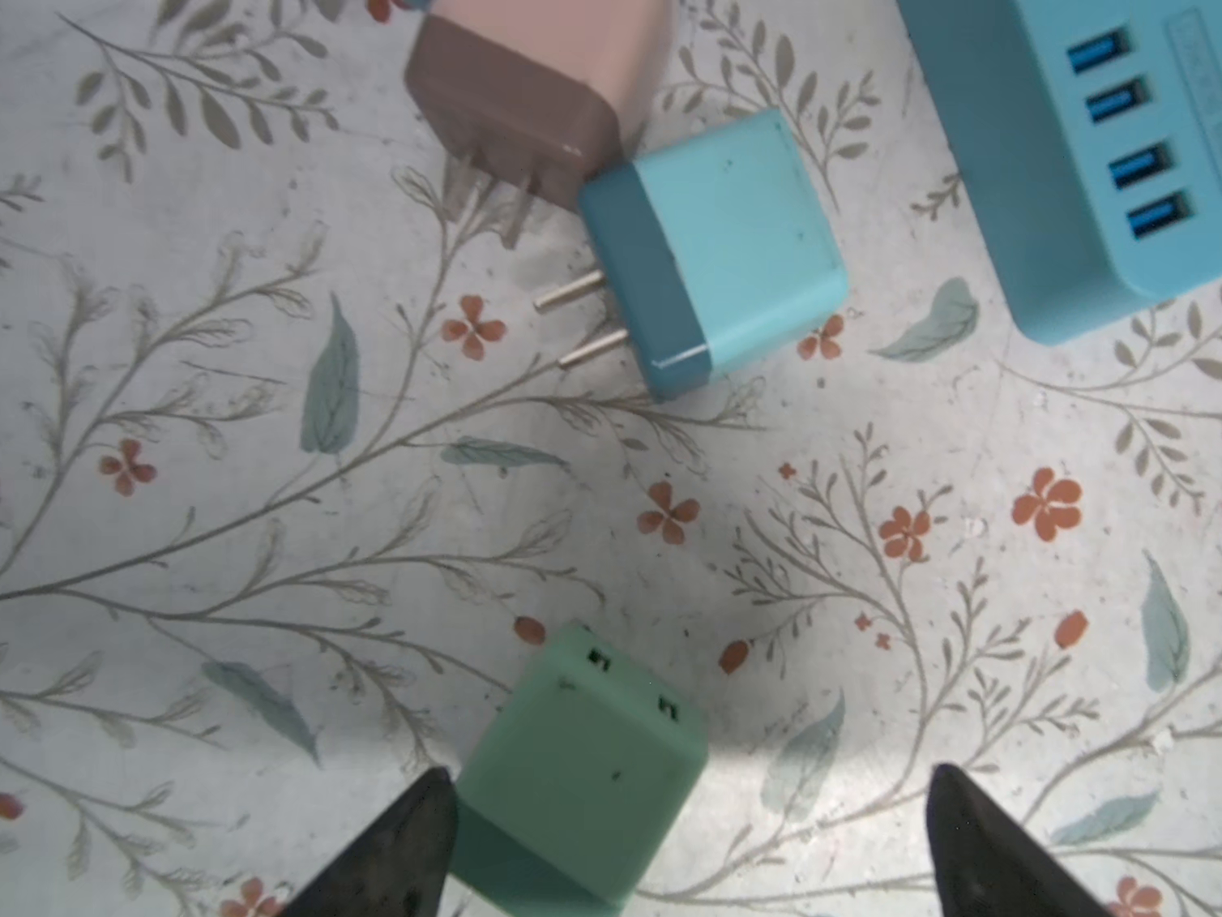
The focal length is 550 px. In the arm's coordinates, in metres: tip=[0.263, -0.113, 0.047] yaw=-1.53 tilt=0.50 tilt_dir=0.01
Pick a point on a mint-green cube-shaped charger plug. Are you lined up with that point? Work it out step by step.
Mint-green cube-shaped charger plug: pixel (584, 775)
Going straight down, the gripper lands at: (683, 763)
Offset right in the picture ≈ -0.020 m
Offset up in the picture ≈ -0.001 m
Picture right, in the arm's axes = (cos(yaw), sin(yaw)) = (cos(-1.53), sin(-1.53)) = (0.041, -0.999)
Picture up, in the arm's axes = (-sin(yaw), cos(yaw)) = (0.999, 0.041)
Move = offset right × picture right + offset up × picture up = -0.020 × (0.041, -0.999) + (-0.001) × (0.999, 0.041) = (-0.002, 0.020) m
Goal = tip + move = (0.263, -0.113) + (-0.002, 0.020) = (0.261, -0.093) m
Distance to move = √((-0.002)² + 0.020²) = 0.02010 m
Lined up (within 0.02 m)? 0.02010 ≥ 0.02, so no
